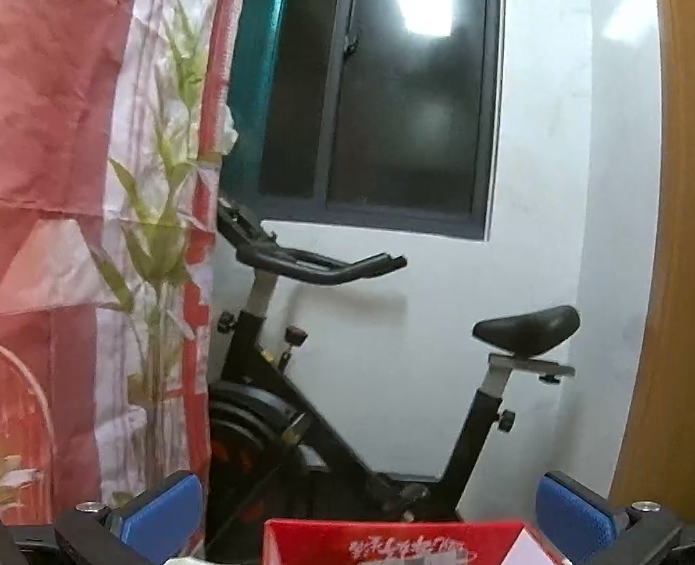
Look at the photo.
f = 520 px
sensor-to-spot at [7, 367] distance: 54.3 centimeters
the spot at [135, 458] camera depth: 85.1 centimeters
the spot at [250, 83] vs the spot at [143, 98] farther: the spot at [250, 83]
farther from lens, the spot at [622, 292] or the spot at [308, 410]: the spot at [308, 410]
